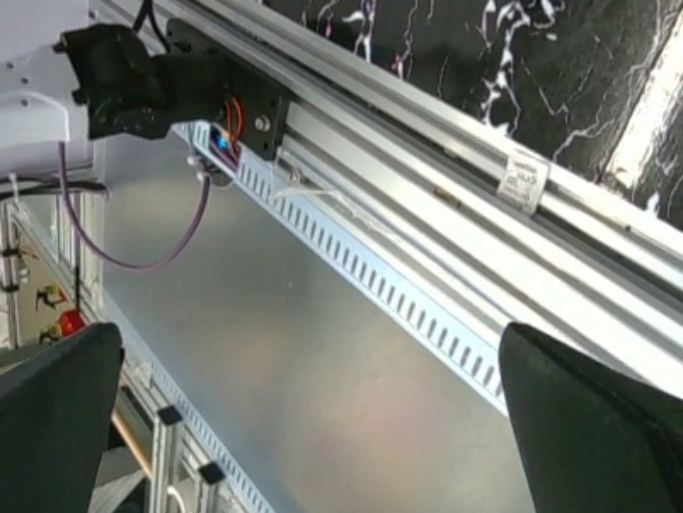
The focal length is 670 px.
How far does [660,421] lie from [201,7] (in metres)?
0.632

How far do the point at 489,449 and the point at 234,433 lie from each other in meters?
0.380

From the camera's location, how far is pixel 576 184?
38.6 centimetres

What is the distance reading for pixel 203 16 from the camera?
0.630 metres

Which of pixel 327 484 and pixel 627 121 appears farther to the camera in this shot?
pixel 327 484

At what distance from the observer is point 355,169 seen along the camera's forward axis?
519 millimetres

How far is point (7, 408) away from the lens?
93mm

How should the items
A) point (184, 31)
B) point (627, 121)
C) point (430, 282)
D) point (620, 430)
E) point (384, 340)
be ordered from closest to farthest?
point (620, 430)
point (627, 121)
point (430, 282)
point (384, 340)
point (184, 31)

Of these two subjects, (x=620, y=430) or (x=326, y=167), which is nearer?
(x=620, y=430)

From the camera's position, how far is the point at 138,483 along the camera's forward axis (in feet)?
8.422

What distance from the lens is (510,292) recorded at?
17.17 inches

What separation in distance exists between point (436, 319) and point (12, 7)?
0.626 metres

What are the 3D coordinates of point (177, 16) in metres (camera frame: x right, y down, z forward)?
(-0.165, -0.242, 0.659)

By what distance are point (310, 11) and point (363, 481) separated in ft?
1.327

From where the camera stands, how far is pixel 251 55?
0.581m

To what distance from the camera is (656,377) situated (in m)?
0.376

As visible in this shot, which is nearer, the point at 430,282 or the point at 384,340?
the point at 430,282

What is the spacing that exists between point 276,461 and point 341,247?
0.286 meters

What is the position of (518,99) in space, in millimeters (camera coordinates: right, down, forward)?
(105, -94, 400)

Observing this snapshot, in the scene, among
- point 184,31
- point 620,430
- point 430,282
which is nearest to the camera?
point 620,430

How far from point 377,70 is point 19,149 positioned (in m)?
0.576

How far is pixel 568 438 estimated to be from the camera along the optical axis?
0.364ft

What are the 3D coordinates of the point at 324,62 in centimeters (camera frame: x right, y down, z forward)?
(-1.4, -15.3, 52.3)
